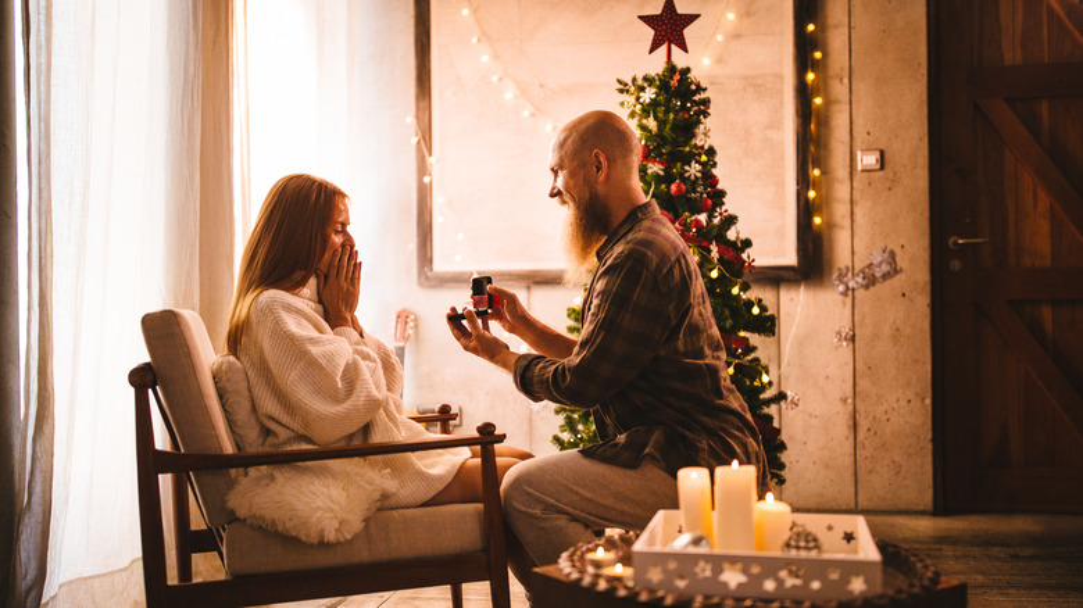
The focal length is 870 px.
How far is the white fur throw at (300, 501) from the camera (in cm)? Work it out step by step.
Edges: (226, 505), (396, 489)
Actual size ~ 36.1 cm
Size in pixels = sqrt((396 - 226)**2 + (505 - 489)**2) = 171 px
Depth = focal length * actual size / size in pixels = 870 * 36.1 / 171 = 183.7 cm
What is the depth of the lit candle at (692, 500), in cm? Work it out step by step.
Edges: (694, 466), (695, 534)
Actual size ~ 11.4 cm
Size in pixels = sqrt((695 - 694)**2 + (534 - 466)**2) = 68 px
Depth = focal length * actual size / size in pixels = 870 * 11.4 / 68 = 145.9 cm
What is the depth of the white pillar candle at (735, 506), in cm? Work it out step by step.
Edges: (735, 460), (735, 551)
Actual size ~ 14.6 cm
Size in pixels = 551 - 460 = 91 px
Depth = focal length * actual size / size in pixels = 870 * 14.6 / 91 = 139.6 cm
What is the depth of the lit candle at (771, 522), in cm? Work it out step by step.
Edges: (771, 492), (771, 552)
Actual size ~ 9.9 cm
Size in pixels = 552 - 492 = 60 px
Depth = focal length * actual size / size in pixels = 870 * 9.9 / 60 = 143.6 cm
